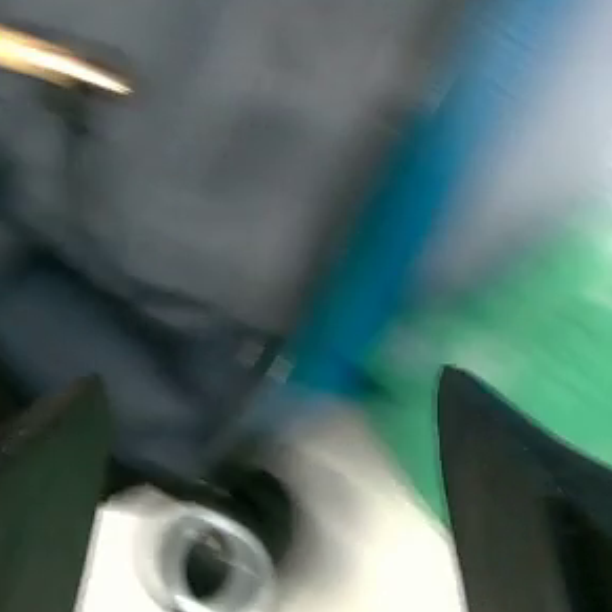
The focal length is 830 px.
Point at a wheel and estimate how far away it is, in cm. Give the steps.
Position in the image: (219, 547)
Edges: (154, 530), (282, 563)
Size in pixels = √((282 − 154)² + (563 − 530)²) = 132 px
Actual size ≈ 5.2 cm
Depth = focal length × actual size / size in pixels = 830 × 5.2 / 132 = 32.7 cm
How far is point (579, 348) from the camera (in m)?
0.26
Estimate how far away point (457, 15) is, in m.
0.30
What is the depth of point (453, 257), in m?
0.32
